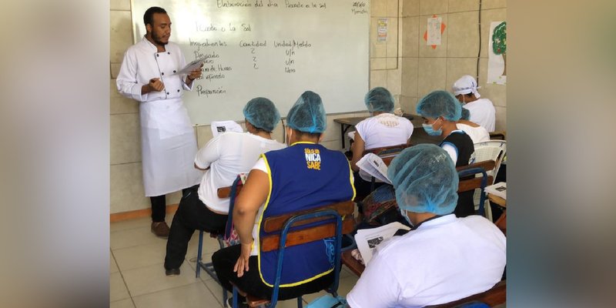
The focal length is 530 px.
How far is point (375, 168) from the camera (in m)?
2.895
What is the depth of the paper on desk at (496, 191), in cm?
258.4
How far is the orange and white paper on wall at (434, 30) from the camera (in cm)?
528.5
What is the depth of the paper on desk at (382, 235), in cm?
201.4
